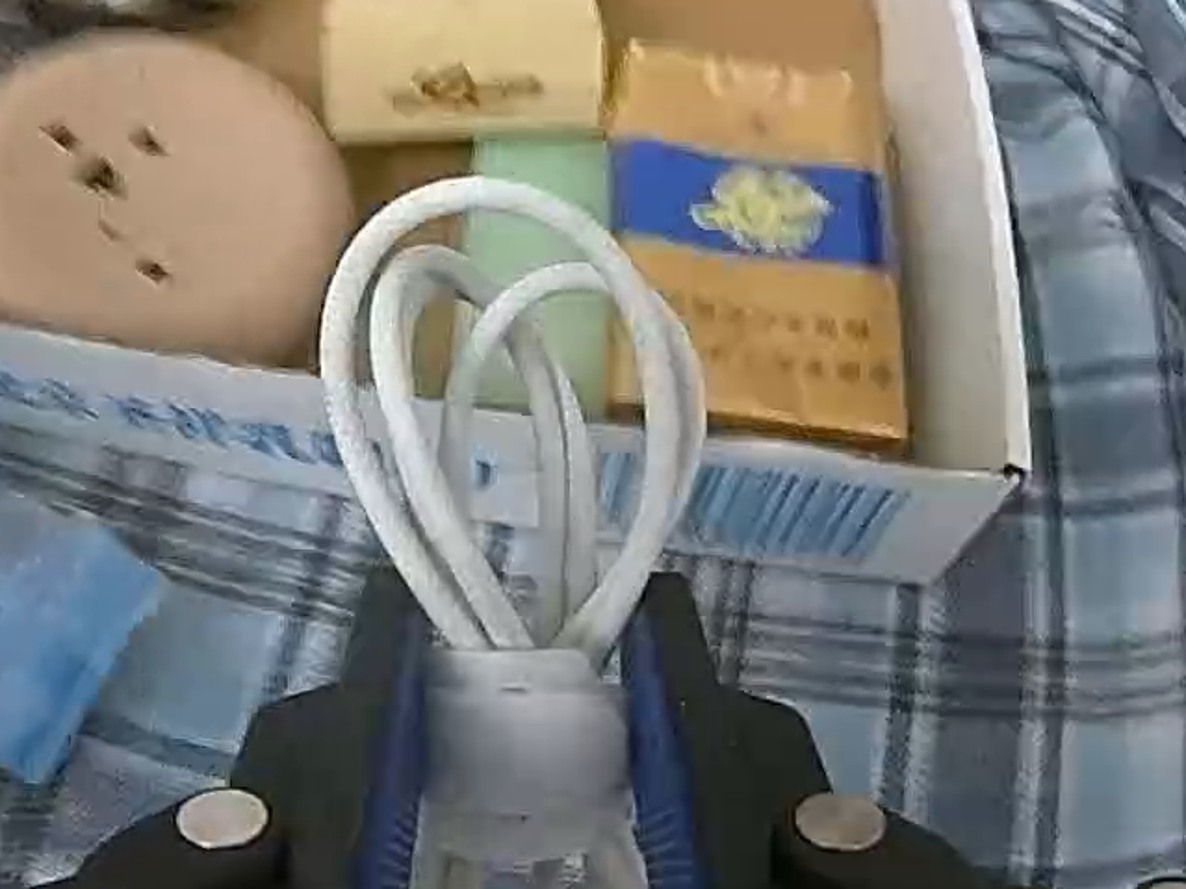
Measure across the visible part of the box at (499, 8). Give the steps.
Actual size: about 5.6 cm
Edges: (323, 12), (596, 7)
Size in pixels = sqrt((596 - 323)^2 + (12 - 7)^2) = 273 px
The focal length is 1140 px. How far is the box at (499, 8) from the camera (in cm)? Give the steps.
Depth = focal length * actual size / size in pixels = 1140 * 5.6 / 273 = 23.4 cm
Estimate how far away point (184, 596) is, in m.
0.187
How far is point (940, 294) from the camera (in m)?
0.208
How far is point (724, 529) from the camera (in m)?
0.184
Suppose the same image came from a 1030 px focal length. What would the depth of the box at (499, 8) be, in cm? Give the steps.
Depth = focal length * actual size / size in pixels = 1030 * 5.6 / 273 = 21.1 cm
